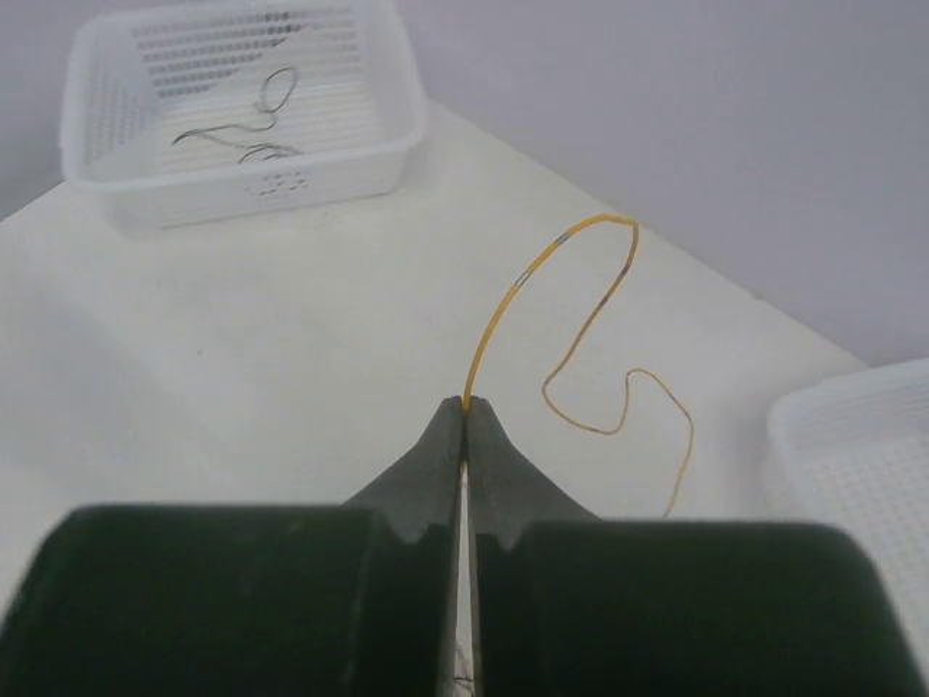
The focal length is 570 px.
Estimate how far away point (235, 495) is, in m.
0.50
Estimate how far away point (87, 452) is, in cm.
50.7
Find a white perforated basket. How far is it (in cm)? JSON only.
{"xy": [160, 73], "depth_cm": 68.5}
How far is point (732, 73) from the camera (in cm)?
48.7
